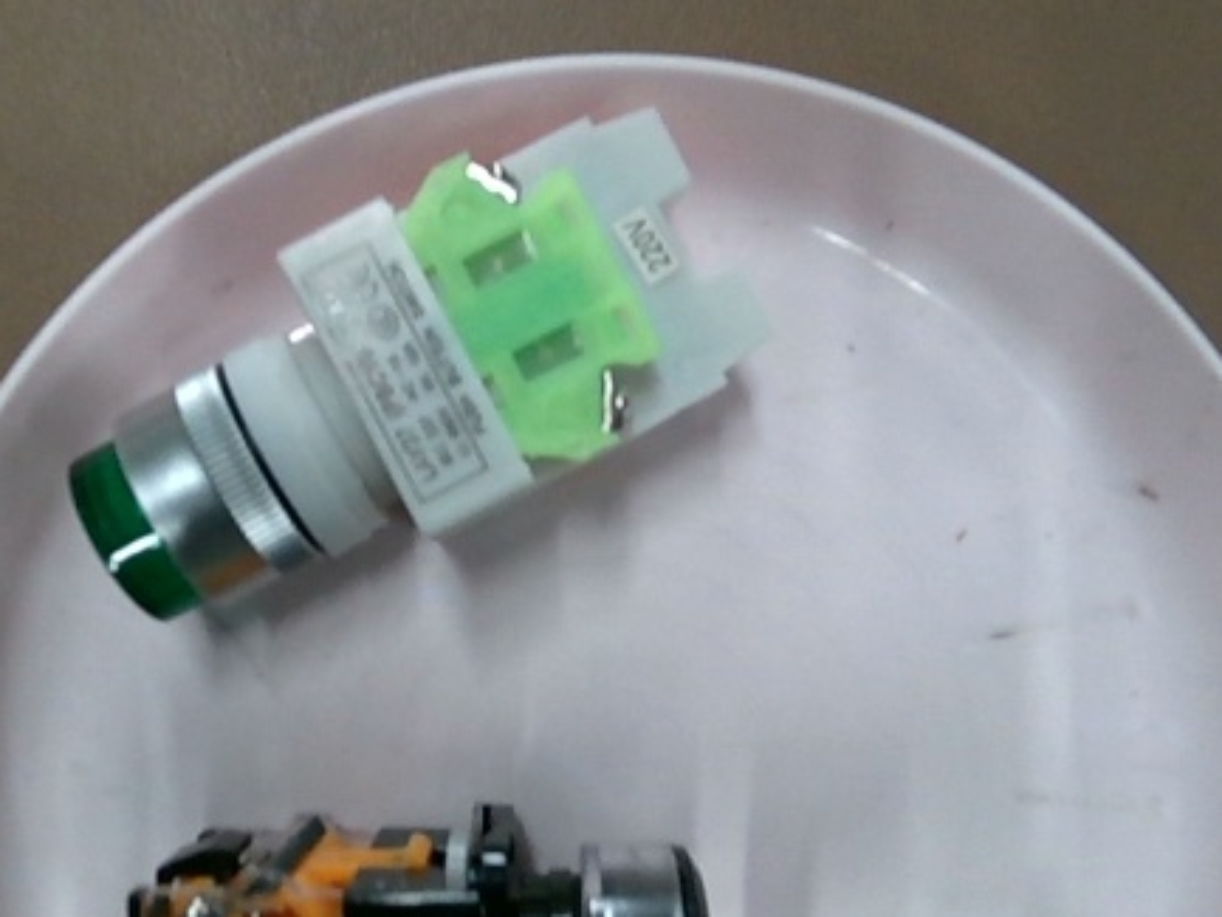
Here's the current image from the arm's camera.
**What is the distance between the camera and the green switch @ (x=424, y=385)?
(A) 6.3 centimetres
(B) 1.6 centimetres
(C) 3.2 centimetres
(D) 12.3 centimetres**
(D)

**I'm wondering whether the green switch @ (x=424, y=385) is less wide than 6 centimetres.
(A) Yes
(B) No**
(A)

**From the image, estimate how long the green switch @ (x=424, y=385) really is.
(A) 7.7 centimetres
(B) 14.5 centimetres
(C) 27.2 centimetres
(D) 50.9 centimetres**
(A)

